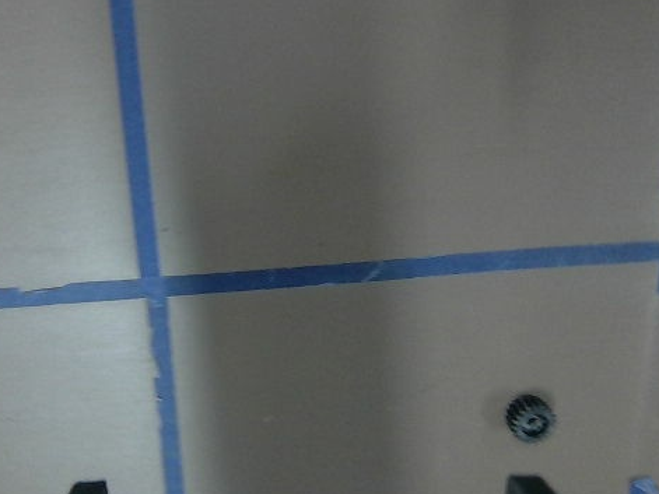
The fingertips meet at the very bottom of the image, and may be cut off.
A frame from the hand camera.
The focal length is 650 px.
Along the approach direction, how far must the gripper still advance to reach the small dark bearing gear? Close to 16.2 centimeters.
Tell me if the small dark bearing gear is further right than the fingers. Yes
